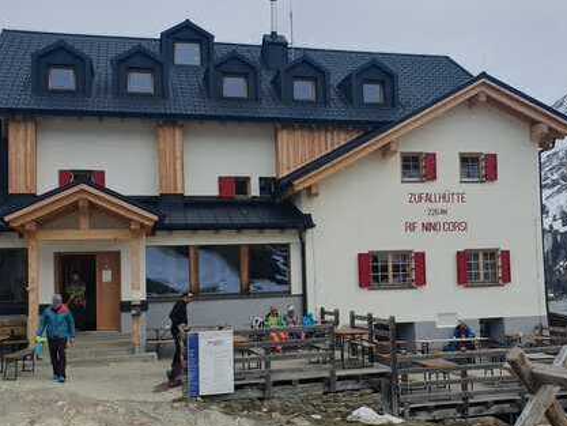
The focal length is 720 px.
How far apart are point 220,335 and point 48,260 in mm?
8045

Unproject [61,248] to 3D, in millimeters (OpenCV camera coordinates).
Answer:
(-5856, 949, 19820)

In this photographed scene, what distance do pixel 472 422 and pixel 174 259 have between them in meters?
9.74

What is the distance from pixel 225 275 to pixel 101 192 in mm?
4553

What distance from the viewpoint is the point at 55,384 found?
13900 millimetres

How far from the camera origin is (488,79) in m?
22.0

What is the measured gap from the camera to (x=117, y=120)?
22466 mm

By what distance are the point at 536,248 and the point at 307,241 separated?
7.57 metres

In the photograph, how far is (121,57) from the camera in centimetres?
2316

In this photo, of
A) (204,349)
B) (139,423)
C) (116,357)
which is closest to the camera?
(139,423)

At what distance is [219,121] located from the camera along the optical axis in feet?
74.9

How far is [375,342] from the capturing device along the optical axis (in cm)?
1543

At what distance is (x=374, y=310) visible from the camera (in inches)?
845

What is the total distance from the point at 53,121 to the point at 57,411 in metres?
12.9

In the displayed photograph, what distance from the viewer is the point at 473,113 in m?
22.6

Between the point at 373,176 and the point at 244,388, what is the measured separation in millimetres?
9863

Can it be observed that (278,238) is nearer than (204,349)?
No

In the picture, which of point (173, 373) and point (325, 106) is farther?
point (325, 106)

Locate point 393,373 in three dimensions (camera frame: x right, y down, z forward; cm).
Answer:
(219, 320, 1411)

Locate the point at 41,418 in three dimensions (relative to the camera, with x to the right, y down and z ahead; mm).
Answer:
(-3480, 2976, 10753)

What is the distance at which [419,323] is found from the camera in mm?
21450

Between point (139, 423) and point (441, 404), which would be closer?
point (139, 423)

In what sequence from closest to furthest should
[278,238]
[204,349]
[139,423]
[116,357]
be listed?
[139,423], [204,349], [116,357], [278,238]
